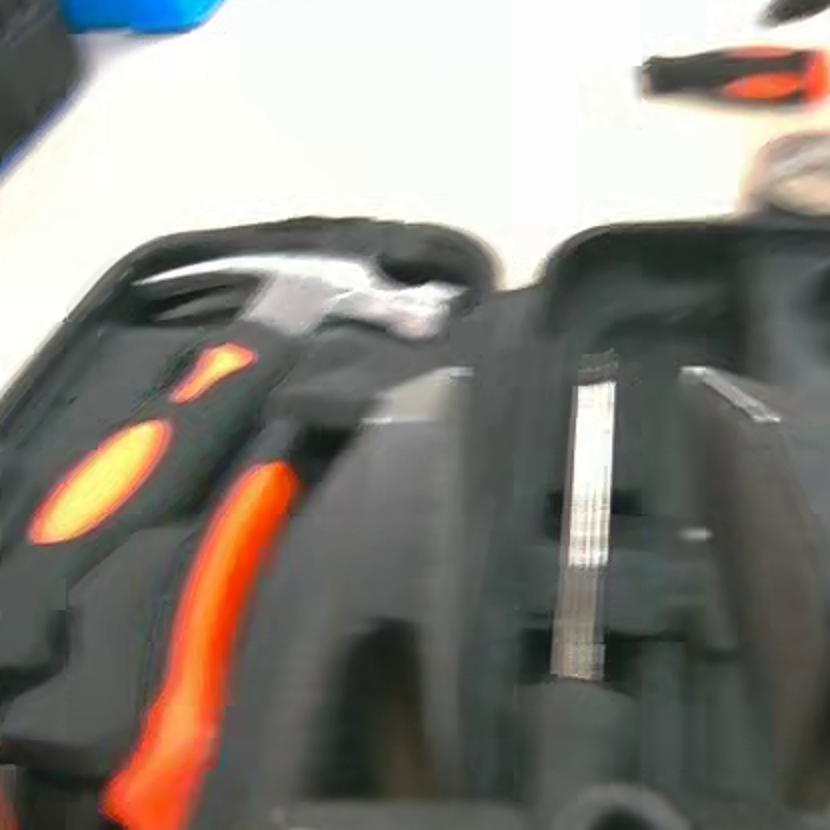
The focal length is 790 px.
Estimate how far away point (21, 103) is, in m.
0.384
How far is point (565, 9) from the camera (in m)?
0.423
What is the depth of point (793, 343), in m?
0.213
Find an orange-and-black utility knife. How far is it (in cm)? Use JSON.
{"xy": [743, 75], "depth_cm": 33.6}
